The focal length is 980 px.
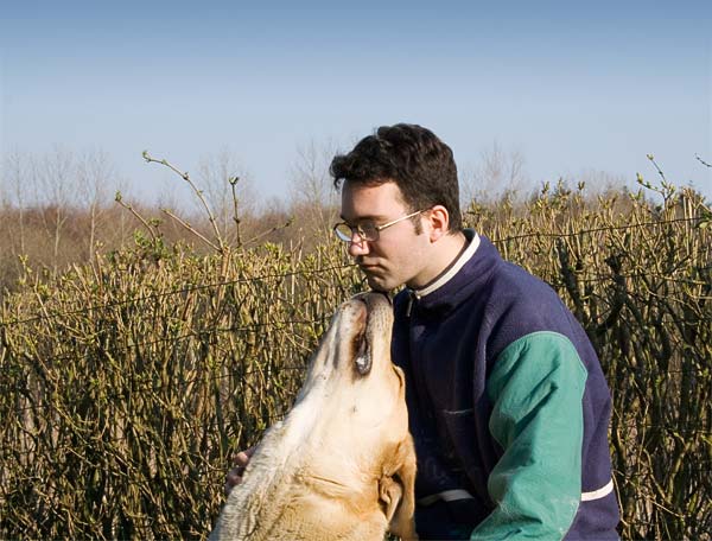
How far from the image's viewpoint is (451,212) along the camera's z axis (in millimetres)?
3039

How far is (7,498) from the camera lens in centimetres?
704

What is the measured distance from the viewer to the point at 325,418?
2619mm

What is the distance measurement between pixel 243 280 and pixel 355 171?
9.42ft

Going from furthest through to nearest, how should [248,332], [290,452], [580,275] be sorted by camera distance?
[248,332]
[580,275]
[290,452]

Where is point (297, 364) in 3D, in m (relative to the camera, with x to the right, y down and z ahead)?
(-0.33, 0.54, 5.59)

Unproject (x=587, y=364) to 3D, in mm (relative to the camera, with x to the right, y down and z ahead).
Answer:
(649, 264, 2750)

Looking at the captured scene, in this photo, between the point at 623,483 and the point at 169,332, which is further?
the point at 169,332

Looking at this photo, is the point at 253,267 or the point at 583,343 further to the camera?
the point at 253,267

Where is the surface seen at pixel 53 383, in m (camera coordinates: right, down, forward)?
(-2.03, 0.76, 6.60)

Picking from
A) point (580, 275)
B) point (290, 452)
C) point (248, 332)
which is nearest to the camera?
point (290, 452)

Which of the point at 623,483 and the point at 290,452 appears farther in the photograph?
the point at 623,483

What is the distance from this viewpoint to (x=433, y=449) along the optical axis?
292 cm

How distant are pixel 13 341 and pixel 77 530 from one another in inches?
54.2

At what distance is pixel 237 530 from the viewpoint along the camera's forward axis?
261 centimetres

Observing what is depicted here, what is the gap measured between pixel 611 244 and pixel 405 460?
2237 mm

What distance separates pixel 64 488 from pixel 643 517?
12.8 ft

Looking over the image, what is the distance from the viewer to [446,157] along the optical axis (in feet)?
10.1

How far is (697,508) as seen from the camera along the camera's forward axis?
471 cm

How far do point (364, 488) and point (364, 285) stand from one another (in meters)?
2.68

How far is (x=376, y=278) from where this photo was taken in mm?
3010

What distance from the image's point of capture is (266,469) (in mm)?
2604

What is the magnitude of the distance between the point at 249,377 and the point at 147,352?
0.77m
